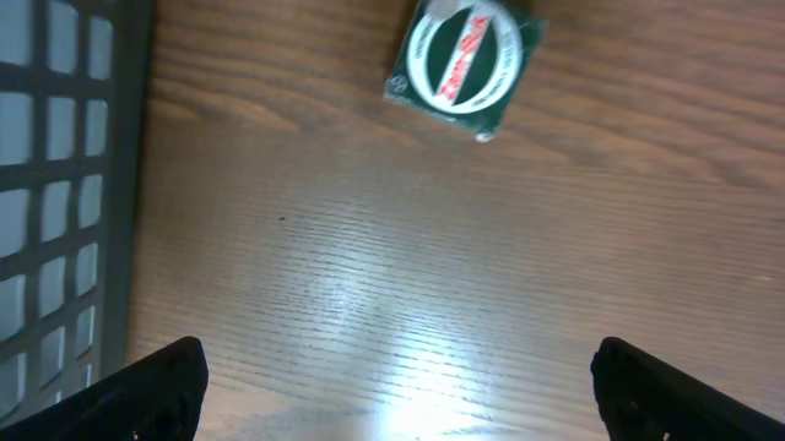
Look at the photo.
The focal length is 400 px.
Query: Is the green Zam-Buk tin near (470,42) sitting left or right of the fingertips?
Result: I'd say right.
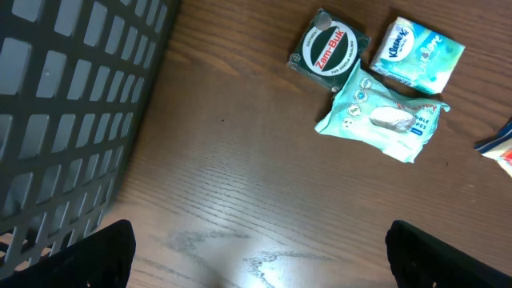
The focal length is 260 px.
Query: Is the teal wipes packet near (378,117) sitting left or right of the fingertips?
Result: I'd say right.
